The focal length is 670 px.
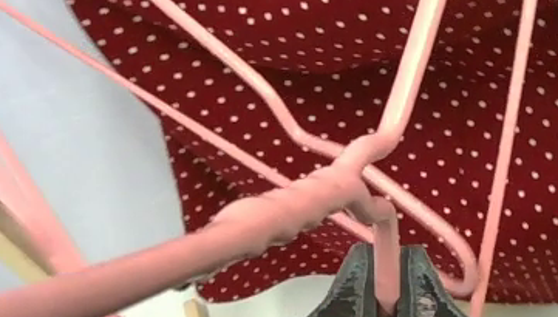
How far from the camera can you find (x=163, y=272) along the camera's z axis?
92 millimetres

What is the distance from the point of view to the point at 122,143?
0.630 metres

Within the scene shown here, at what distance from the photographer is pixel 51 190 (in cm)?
65.2

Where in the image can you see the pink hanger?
[413,81]

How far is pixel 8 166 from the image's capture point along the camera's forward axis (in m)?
0.623

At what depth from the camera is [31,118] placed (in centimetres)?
60.0

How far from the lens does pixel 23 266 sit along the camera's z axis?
1.259 ft

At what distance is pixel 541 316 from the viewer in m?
0.533

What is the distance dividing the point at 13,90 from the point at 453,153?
15.17 inches

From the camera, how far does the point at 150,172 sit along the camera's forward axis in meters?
0.656

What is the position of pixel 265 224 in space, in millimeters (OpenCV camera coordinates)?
(-2, 10, 102)

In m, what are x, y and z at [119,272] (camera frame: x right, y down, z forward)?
(-0.020, 0.015, 0.089)
